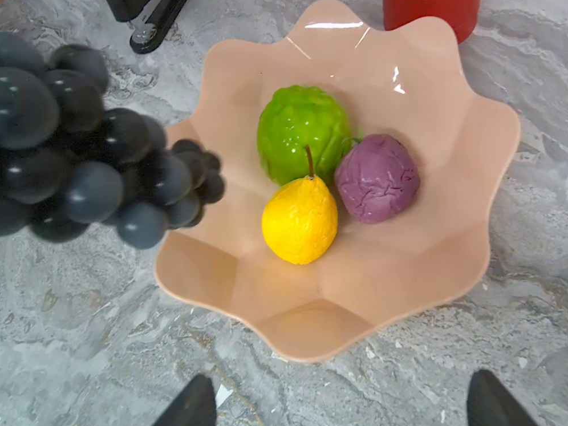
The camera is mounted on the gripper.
[request] Is it false that the purple fruit at (378, 178) sits left of the photo's centre?
[reply] Yes
[request] If the two vertical halves of the frame changed places, would the part of the salmon-pink fruit bowl at (467, 124) be found to the left of the centre line?
[reply] Yes
